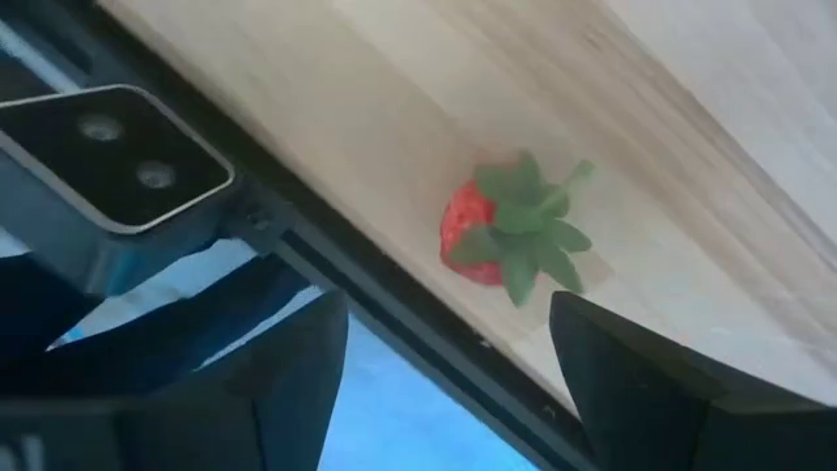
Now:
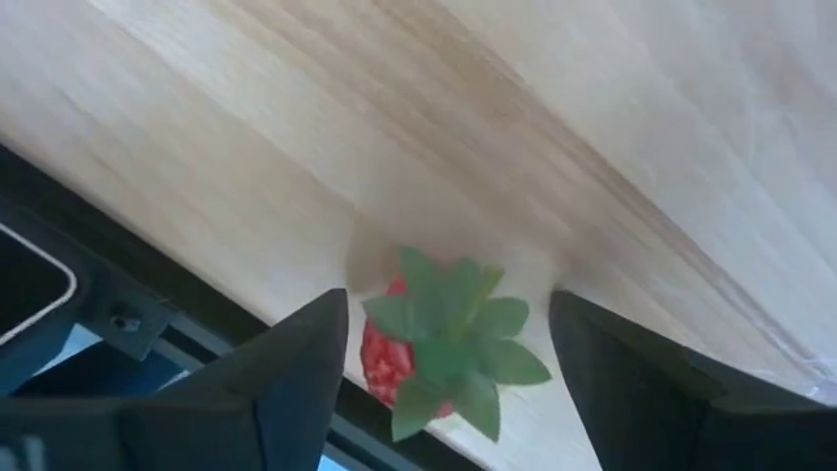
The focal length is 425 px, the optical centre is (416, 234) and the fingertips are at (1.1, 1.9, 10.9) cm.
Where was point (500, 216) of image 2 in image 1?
[585, 136]
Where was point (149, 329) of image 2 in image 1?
[275, 228]
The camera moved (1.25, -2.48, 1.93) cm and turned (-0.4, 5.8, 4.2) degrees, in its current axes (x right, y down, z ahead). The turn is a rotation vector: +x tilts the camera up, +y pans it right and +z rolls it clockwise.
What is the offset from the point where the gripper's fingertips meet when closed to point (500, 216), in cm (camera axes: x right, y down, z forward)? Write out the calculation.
In image 1: (585, 136)
Lens distortion: small
Corrected for the turn = (585, 136) rotated by (0.4, -5.8, -4.2) degrees = (530, 126)
Shift in y = 126 - 216 = -90 px
Pixels from centre = 126 - 234 = -108 px
Depth = (focal length * move down - pixels from centre * move ahead) / shift = (425 * (-2.48) - (-108) * 1.93) / (-90) = (-1054 - (-208.44)) / (-90) = -845.56 / (-90) = 9.4 cm
Right of the camera = (x - centre x) * depth / focal length = (500 - 416) * 9.4 / 425 = 1.9 cm
Down from the camera = (y - centre y) * depth / focal length = (216 - 234) * 9.4 / 425 = -0.4 cm
Offset = (right, down, depth) - fingertips = (1.9, -0.4, 9.4) - (1.1, 1.9, 10.9) = (0.8, -2.3, -1.5) cm
Between the fingers? no
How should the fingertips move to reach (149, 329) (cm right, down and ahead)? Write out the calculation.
In image 1: (275, 228)
Lens distortion: small
Corrected for the turn = (275, 228) rotated by (0.4, -5.8, -4.2) degrees = (225, 237)
Shift in y = 237 - 329 = -92 px
Pixels from centre = 237 - 234 = 3 px
Depth = (focal length * move down - pixels from centre * move ahead) / shift = (425 * (-2.48) - 3 * 1.93) / (-92) = (-1054 - 5.79) / (-92) = -1059.79 / (-92) = 11.5 cm
Right of the camera = (x - centre x) * depth / focal length = (149 - 416) * 11.5 / 425 = -7.2 cm
Down from the camera = (y - centre y) * depth / focal length = (329 - 234) * 11.5 / 425 = 2.6 cm
Offset = (right, down, depth) - fingertips = (-7.2, 2.6, 11.5) - (1.1, 1.9, 10.9) = (-8.3, 0.7, 0.6) cm
Between the fingers? no
